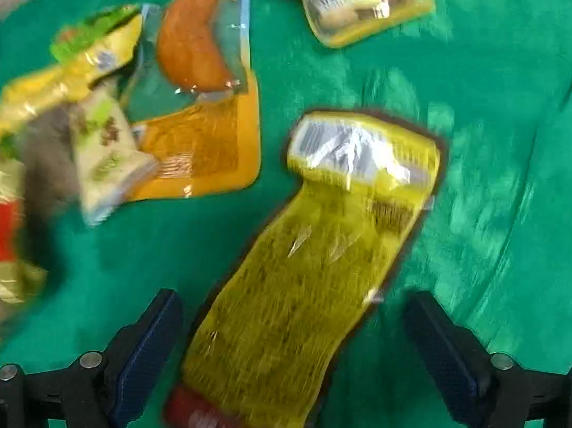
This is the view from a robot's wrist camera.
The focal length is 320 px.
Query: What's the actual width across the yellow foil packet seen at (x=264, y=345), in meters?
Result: It measures about 0.050 m.
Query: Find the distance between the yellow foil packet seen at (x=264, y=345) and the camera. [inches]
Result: 4.3 in, roughly.
